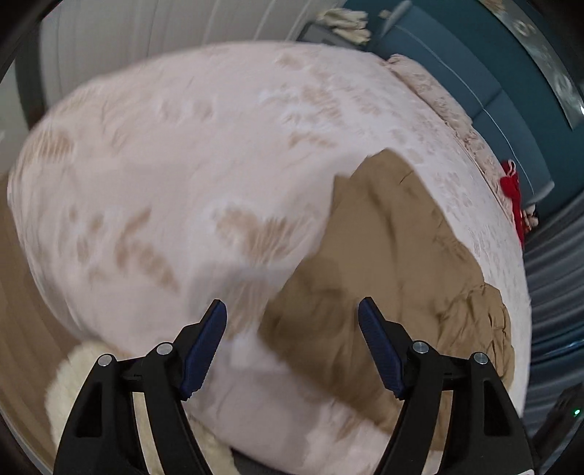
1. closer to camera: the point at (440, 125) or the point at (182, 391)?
point at (182, 391)
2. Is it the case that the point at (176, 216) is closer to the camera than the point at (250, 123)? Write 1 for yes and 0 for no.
1
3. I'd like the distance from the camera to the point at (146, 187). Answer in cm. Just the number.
15.8
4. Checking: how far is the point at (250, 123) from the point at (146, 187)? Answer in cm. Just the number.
15.1
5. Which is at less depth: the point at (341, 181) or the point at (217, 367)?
point at (217, 367)
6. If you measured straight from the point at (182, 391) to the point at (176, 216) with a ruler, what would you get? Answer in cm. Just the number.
13.9
